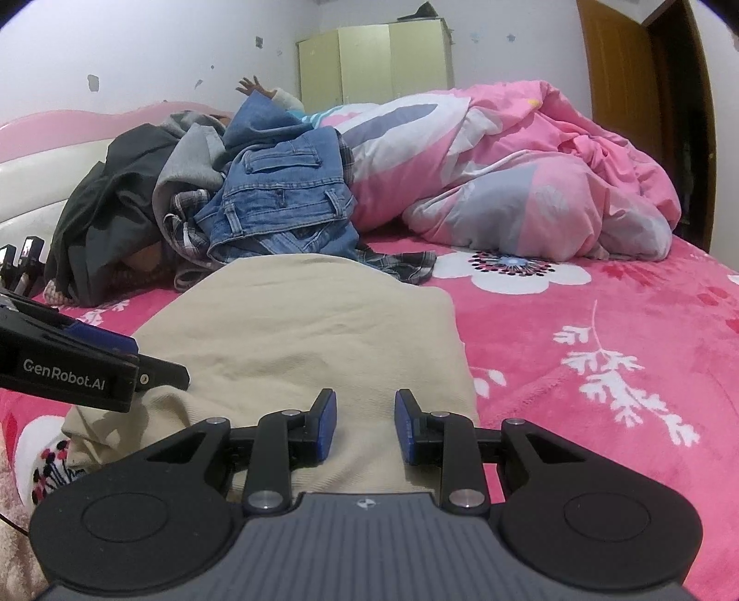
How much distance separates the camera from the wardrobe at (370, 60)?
around 1842 mm

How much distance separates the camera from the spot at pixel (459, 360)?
around 174 mm

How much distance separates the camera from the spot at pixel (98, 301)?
around 418 mm

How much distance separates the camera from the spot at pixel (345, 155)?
around 528 mm

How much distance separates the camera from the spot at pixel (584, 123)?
around 734 mm

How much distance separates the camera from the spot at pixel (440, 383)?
around 156 mm

